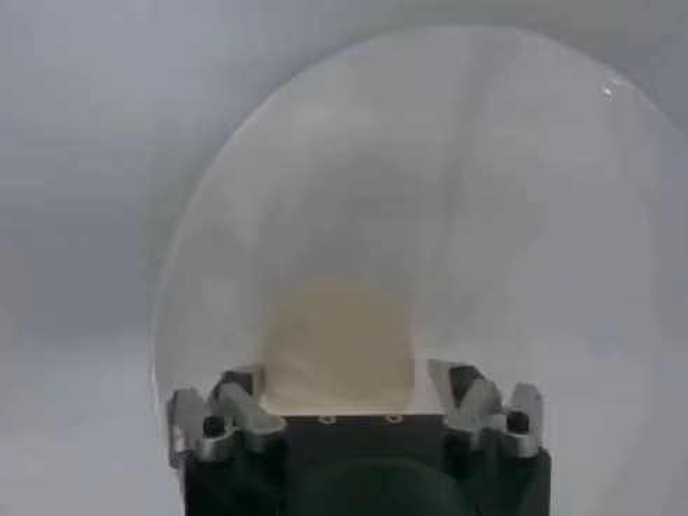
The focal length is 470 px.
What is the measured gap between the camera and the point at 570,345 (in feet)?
0.84

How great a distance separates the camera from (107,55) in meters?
0.21

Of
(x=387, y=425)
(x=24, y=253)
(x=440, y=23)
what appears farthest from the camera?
(x=440, y=23)

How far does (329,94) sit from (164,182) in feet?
0.29

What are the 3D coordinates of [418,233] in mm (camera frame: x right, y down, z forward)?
(37, -12, 236)

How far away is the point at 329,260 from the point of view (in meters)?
0.23

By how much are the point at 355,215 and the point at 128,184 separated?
4.25 inches

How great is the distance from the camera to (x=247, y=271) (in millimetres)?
221

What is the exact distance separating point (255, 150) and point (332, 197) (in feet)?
0.14

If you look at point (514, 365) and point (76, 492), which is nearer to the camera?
point (76, 492)

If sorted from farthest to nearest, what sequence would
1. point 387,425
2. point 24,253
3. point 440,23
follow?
point 440,23 → point 24,253 → point 387,425

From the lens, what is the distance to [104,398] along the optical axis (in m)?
0.21

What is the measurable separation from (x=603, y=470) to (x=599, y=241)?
0.13m

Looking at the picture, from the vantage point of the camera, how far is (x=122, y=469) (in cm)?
21.6

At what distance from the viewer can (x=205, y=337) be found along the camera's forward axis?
0.22 meters

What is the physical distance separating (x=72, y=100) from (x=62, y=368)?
0.12 m

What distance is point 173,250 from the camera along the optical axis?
21.5cm

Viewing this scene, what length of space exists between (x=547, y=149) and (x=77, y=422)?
0.27 meters

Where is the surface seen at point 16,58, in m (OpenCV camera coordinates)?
(-0.148, -0.090, 0.204)

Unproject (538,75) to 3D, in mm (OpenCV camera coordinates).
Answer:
(99, -93, 238)

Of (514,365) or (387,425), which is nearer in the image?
(387,425)

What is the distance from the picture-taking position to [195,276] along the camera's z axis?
216 mm

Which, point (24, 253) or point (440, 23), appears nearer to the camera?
point (24, 253)
